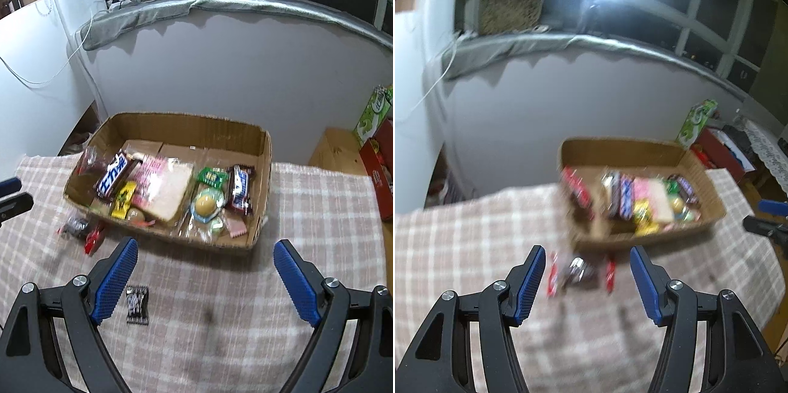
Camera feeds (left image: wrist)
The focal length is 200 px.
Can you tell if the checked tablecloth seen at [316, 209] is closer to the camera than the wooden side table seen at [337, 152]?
yes
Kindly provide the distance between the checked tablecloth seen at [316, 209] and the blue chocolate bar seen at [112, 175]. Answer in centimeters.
27.9 cm
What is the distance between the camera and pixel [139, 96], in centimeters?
67.5 cm
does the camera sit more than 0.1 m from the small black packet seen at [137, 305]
yes
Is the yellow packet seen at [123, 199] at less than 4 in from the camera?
no
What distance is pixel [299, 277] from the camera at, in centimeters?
7.7 cm
